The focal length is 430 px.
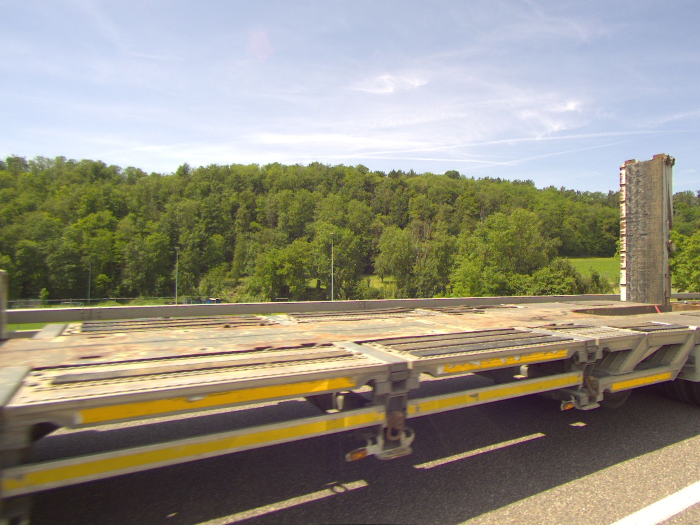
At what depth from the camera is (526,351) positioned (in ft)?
9.82

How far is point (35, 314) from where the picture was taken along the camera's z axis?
1.88 metres

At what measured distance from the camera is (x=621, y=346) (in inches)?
142

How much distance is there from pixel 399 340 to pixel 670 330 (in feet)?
9.15

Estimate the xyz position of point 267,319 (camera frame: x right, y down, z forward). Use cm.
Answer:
(-78, 53, 417)

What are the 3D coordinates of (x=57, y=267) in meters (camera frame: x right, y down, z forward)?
(-1.21, 0.02, 1.84)

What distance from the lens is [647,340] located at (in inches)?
149

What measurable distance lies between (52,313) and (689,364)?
5194 mm

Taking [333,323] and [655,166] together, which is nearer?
[333,323]

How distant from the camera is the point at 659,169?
7.95 m

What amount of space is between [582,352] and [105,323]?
344 centimetres

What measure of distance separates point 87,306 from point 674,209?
9.30 meters

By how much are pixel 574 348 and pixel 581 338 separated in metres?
0.17

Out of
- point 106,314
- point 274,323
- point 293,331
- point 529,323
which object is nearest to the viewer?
point 106,314

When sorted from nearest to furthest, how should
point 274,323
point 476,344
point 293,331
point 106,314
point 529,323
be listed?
point 106,314 < point 476,344 < point 293,331 < point 274,323 < point 529,323

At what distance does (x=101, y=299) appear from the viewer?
2.02 meters

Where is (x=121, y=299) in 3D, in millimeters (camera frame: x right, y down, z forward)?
(-1015, 157, 1971)

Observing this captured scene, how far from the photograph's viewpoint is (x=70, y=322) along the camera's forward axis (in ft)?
6.32

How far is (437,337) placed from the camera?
3.38m

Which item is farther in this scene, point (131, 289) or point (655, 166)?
point (655, 166)

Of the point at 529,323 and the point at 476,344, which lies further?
the point at 529,323

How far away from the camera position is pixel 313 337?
3.25 metres

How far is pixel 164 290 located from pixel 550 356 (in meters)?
2.77
